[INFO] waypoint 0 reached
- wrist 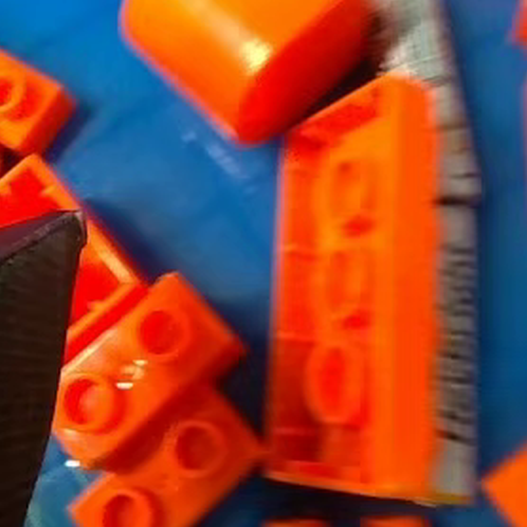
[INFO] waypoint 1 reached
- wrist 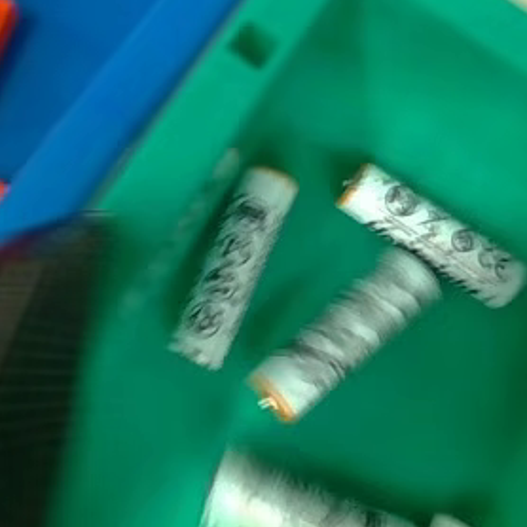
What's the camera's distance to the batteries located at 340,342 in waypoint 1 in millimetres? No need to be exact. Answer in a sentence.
By my estimate, the batteries located at 340,342 in waypoint 1 is 175 millimeters from the camera.
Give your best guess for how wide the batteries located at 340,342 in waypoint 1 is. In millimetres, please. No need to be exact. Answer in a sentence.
The batteries located at 340,342 in waypoint 1 measures 14 millimeters across.
